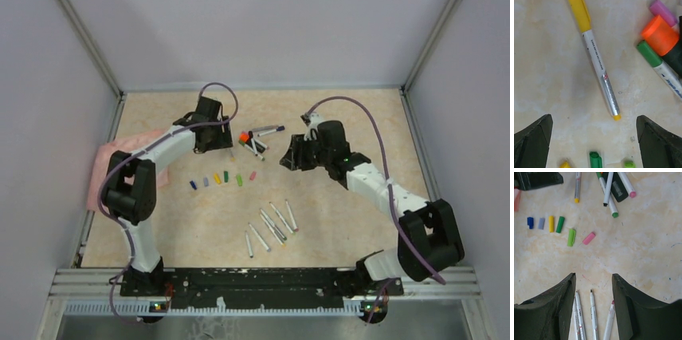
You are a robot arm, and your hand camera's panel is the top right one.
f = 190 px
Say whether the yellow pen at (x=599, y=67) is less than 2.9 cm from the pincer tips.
No.
